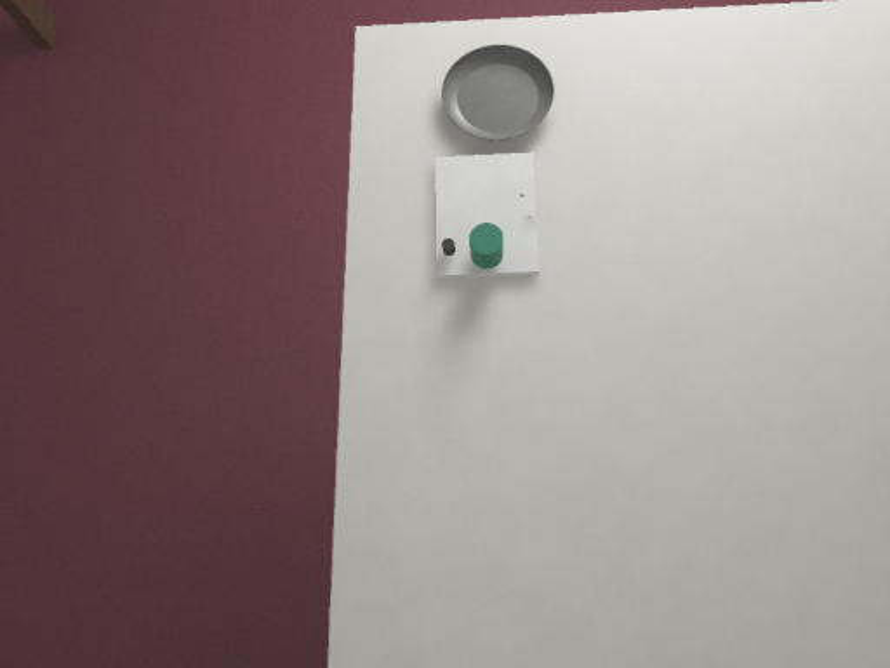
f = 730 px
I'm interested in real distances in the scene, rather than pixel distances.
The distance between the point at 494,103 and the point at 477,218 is 20.0 cm.
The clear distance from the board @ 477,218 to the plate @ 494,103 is 2.0 cm.
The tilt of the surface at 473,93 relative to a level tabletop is 0 deg.
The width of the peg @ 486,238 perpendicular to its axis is 4.7 cm.
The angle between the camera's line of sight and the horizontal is 71 deg.
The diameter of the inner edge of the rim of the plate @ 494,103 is 16.6 cm.
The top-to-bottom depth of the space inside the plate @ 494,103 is 1.7 cm.
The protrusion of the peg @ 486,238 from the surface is 4.9 cm.
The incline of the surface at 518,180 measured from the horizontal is 0 deg.
